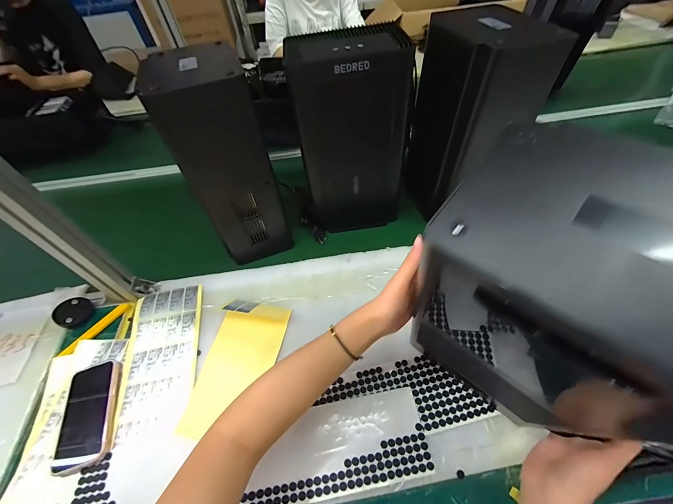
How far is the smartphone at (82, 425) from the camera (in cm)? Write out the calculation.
Opposite edges: (103, 362), (77, 472)
Actual size across the view ≈ 17.7 cm
Size in the image = √((103 − 77)² + (472 − 362)²) = 113 px
Focal length ≈ 290 px
Depth = focal length × actual size / size in the image = 290 × 17.7 / 113 = 45.4 cm
